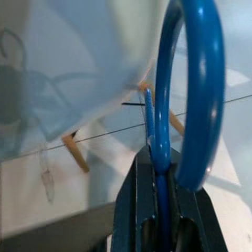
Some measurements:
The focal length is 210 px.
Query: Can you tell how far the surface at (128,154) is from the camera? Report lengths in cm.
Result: 69.9
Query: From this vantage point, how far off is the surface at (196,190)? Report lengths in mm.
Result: 61
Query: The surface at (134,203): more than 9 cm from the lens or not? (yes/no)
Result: no
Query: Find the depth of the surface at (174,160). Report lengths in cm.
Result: 8.3
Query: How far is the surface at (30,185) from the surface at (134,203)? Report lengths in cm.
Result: 82.0
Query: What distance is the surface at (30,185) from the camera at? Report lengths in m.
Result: 0.790
